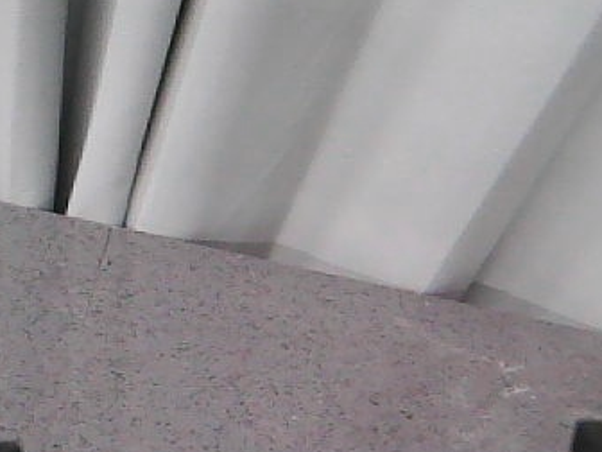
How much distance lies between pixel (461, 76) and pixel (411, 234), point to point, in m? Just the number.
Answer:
0.136
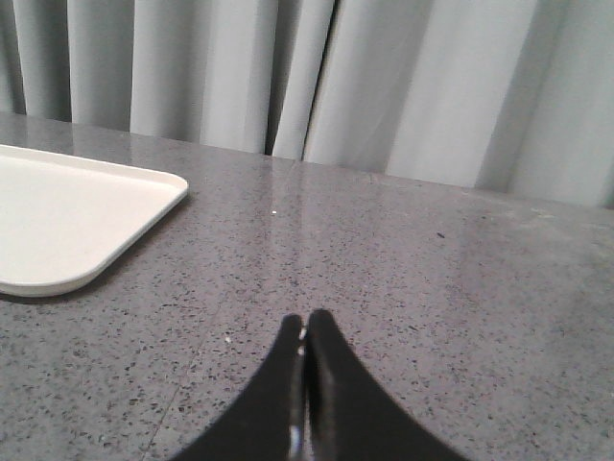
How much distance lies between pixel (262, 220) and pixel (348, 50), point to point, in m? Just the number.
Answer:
0.273
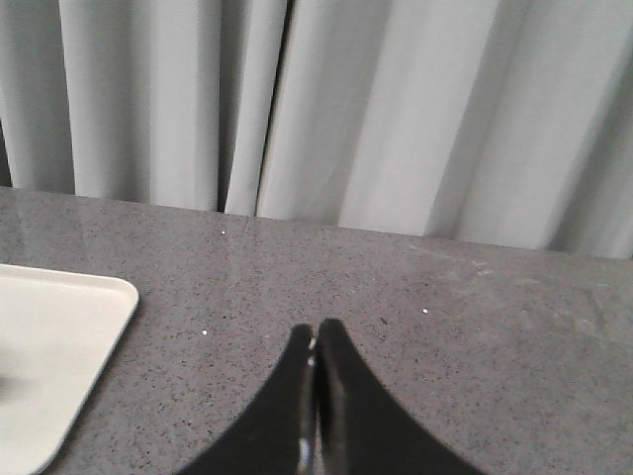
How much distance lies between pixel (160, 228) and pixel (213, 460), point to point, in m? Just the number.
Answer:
0.577
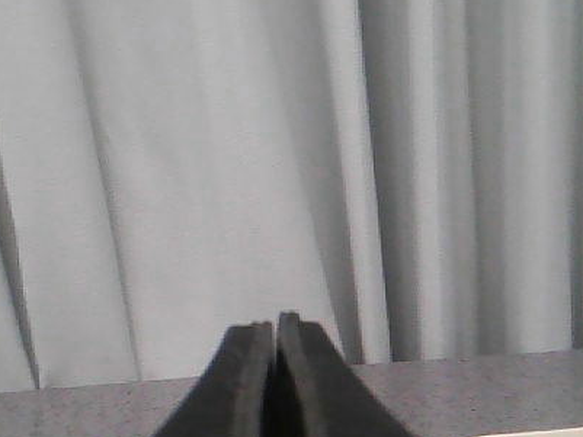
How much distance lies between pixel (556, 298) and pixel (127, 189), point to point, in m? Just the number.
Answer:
0.410
